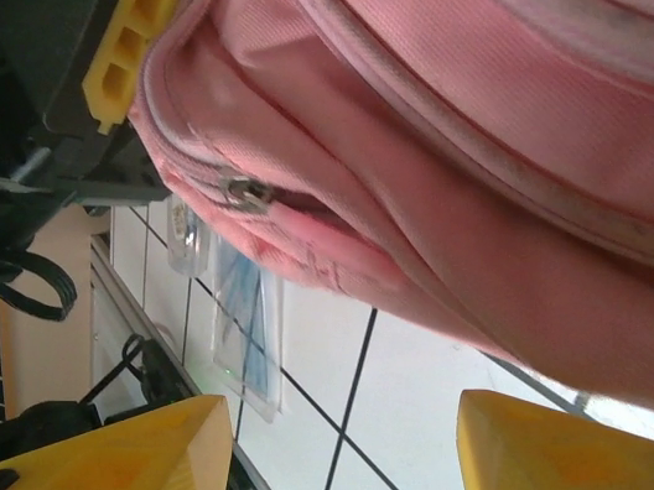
I need to know which of the spot at (81, 121) and the spot at (508, 305) is farther from the camera. Answer in JSON.
=> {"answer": "spot at (81, 121)"}
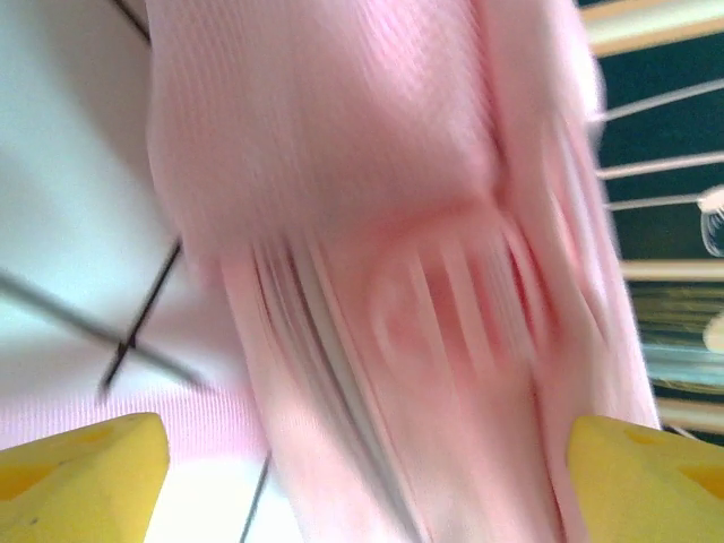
I need to know which of the spot at (93, 268) and the spot at (196, 451) is farther from the camera. Answer in JSON.
=> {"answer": "spot at (196, 451)"}
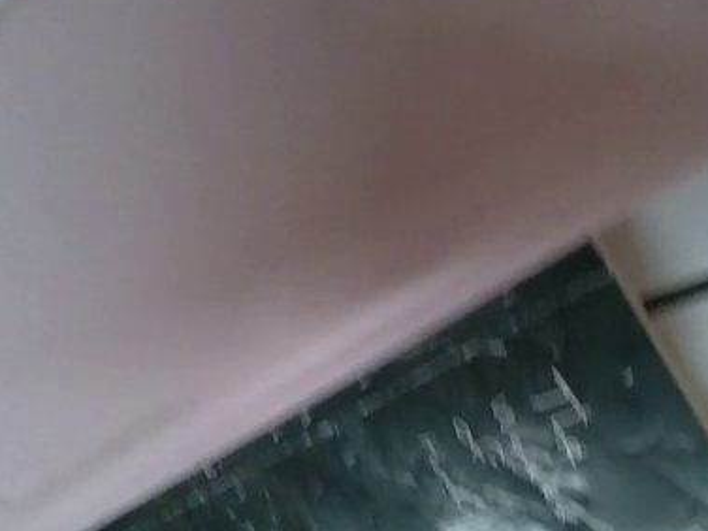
I need to know which of the spot at (654, 125) and the spot at (253, 298) is farther from the camera. Answer in JSON.
=> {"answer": "spot at (253, 298)"}
